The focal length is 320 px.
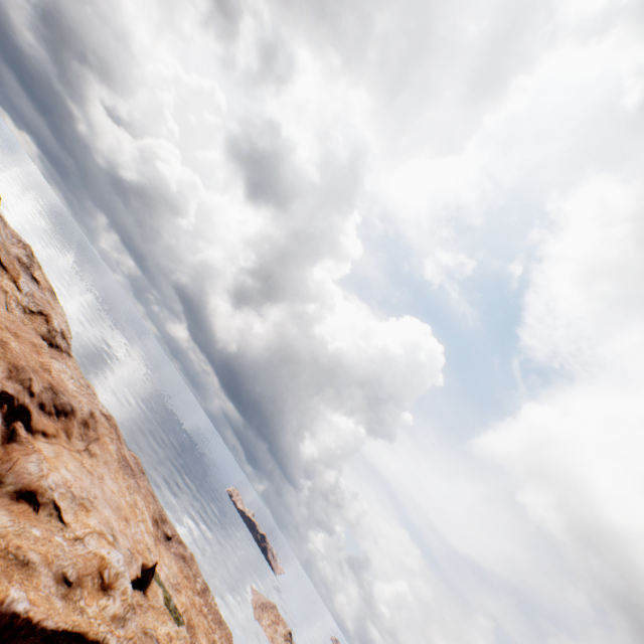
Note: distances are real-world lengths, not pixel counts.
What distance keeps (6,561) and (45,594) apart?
2.66 metres

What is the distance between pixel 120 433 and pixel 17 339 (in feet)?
55.4

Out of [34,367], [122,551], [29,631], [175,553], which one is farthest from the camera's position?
[175,553]

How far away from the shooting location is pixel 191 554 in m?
43.3

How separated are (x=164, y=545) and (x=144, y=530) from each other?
9.93 metres

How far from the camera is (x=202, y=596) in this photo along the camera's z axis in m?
40.8

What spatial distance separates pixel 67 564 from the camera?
60.2 feet

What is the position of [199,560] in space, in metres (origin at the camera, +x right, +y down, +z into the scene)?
(-27.22, 53.21, 71.69)

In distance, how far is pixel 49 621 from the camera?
15445 millimetres

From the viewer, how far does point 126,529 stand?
27.6 m

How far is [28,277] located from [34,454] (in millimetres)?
19512

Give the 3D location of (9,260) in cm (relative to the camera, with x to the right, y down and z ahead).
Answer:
(-2864, -567, 2952)

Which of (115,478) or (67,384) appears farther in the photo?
(115,478)

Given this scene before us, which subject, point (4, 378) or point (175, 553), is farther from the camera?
point (175, 553)

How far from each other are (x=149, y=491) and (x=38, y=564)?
25.5 m

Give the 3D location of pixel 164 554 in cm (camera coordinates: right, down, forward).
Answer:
(-1832, 2711, 3747)

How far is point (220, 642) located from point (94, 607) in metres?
30.8

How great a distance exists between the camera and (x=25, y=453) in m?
20.8

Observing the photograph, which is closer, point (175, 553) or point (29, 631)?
point (29, 631)

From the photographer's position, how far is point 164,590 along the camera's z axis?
1296 inches

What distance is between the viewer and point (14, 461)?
20.0 meters

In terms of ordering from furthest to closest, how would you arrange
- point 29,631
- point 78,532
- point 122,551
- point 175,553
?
1. point 175,553
2. point 122,551
3. point 78,532
4. point 29,631

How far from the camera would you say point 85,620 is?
17234 millimetres
